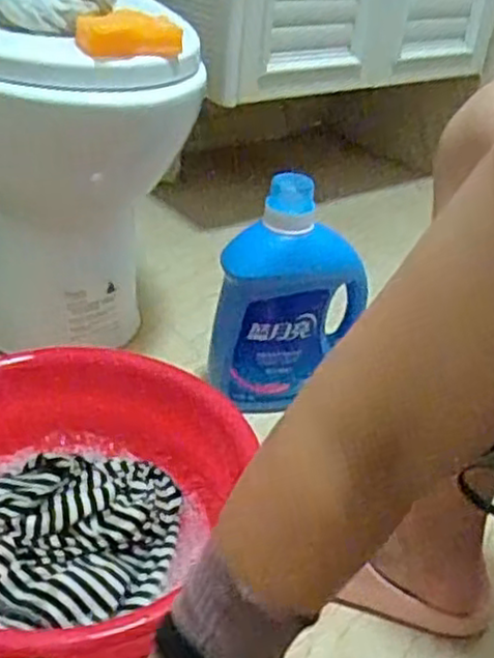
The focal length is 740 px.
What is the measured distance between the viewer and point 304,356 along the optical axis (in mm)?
921

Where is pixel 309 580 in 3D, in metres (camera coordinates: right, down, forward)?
(0.033, 0.134, 0.396)

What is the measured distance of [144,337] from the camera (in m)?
1.041

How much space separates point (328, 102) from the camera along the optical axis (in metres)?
1.304

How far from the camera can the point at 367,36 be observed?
124.7 cm

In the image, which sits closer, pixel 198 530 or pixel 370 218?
pixel 198 530

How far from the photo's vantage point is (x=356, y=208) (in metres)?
1.489

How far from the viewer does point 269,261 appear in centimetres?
85.4

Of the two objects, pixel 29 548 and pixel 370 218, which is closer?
pixel 29 548

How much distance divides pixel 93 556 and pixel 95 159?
435 mm

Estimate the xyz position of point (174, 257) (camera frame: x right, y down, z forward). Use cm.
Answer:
(-11.8, -11.4, 119.2)

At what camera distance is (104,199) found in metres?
0.902

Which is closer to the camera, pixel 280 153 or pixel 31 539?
pixel 31 539

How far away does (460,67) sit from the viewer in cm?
145.1

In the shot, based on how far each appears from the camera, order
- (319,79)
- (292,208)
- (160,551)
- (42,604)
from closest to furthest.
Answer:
1. (42,604)
2. (160,551)
3. (292,208)
4. (319,79)

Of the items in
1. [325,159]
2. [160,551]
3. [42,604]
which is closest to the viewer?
[42,604]

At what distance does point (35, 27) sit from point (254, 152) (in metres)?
0.582

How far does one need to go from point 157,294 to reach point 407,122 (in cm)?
66.5

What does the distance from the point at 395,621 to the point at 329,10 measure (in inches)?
35.54

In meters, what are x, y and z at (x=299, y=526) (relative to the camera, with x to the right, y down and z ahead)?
(0.027, 0.102, 0.382)

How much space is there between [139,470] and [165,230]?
0.672 meters

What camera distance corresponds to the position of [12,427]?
781 mm

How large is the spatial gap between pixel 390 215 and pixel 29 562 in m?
1.010
